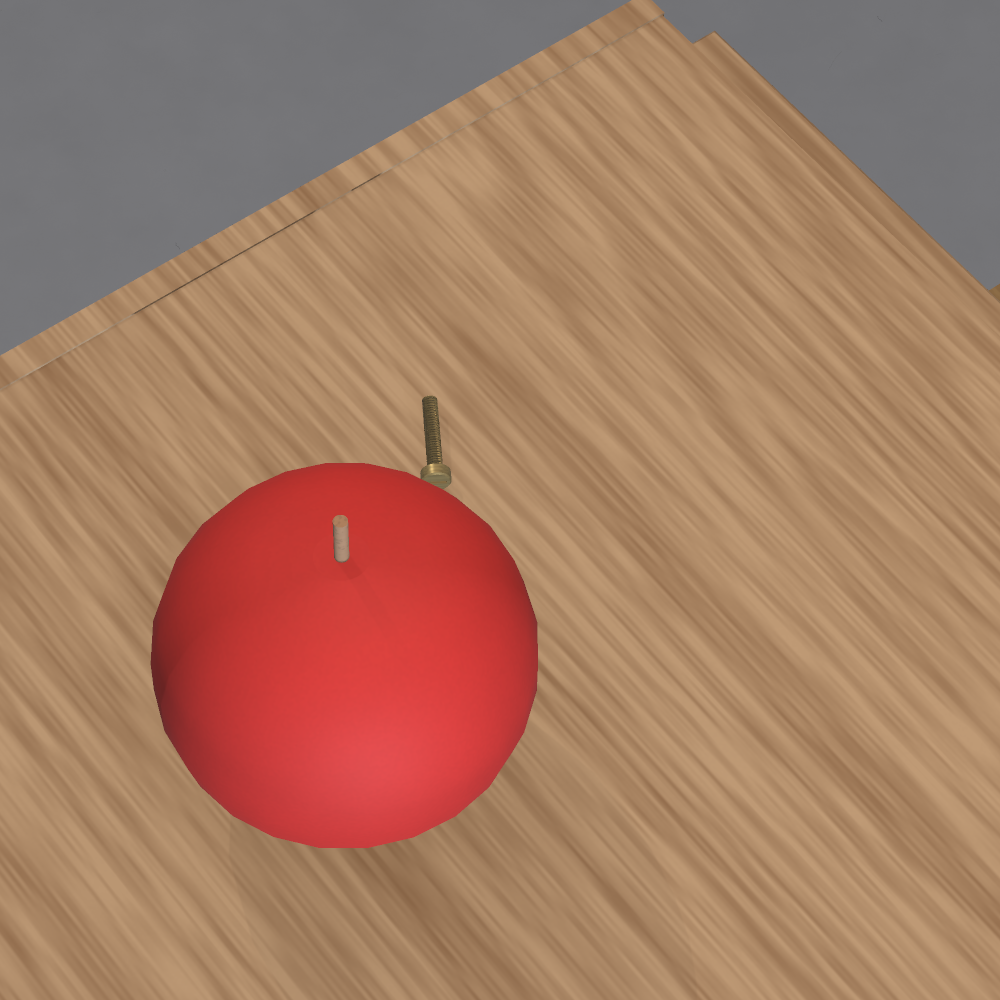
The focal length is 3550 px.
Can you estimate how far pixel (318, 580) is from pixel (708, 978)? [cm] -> 9.8 centimeters
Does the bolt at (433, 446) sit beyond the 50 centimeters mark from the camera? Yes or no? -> yes
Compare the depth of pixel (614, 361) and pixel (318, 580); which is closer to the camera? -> pixel (318, 580)
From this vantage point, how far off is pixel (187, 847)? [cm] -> 61.6 centimeters
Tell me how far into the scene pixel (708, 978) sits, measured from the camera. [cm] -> 60.3 centimeters
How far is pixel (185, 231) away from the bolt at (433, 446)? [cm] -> 145.0 centimeters
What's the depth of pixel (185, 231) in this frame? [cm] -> 209.2 centimeters
